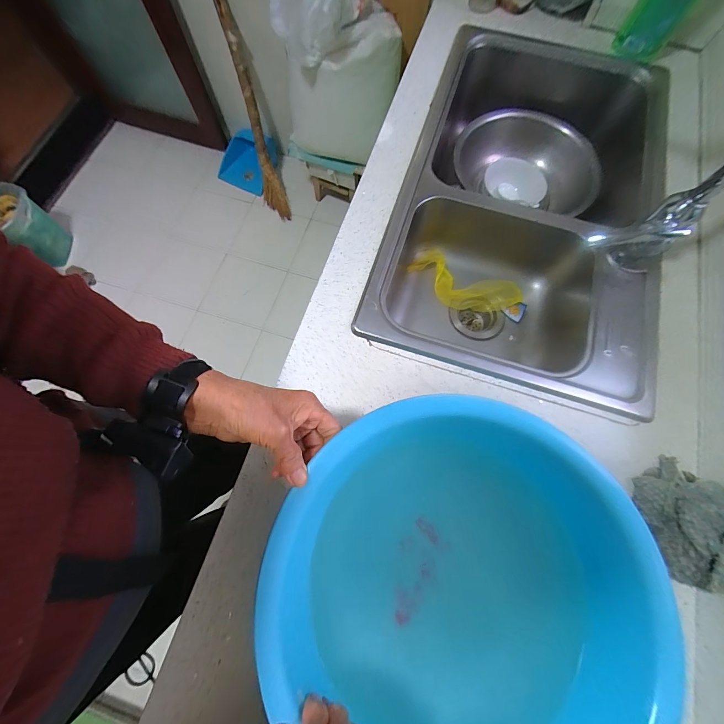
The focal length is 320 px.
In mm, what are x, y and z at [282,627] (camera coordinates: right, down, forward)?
(-72, 241, 292)

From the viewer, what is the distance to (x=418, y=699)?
1.067 ft

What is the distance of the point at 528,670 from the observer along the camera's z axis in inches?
12.63

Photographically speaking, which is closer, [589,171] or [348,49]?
[589,171]

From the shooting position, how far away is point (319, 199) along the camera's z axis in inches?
59.99

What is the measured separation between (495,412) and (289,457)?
21.0 centimetres

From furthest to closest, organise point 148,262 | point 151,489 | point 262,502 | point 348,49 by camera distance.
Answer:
point 148,262 → point 348,49 → point 262,502 → point 151,489

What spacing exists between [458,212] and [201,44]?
1.236m

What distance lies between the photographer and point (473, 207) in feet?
1.880

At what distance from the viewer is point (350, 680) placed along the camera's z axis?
1.047 ft

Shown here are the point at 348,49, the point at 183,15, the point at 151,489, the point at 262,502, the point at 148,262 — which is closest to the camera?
the point at 151,489

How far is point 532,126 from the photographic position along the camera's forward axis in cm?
73.7

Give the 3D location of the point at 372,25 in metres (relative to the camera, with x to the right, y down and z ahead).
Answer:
(0.026, -0.804, 0.770)

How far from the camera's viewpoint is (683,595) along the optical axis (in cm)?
38.4

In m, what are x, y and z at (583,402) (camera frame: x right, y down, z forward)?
(0.310, 0.056, 0.451)

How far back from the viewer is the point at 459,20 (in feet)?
2.082

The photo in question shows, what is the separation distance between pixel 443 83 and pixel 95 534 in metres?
0.797

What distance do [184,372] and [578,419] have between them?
0.486m

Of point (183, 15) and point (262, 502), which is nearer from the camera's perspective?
point (262, 502)

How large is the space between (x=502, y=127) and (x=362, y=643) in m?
0.970

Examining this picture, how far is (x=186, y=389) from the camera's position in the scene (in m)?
0.278

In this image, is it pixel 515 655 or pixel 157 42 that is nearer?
pixel 515 655

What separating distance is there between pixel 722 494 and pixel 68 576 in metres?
0.644
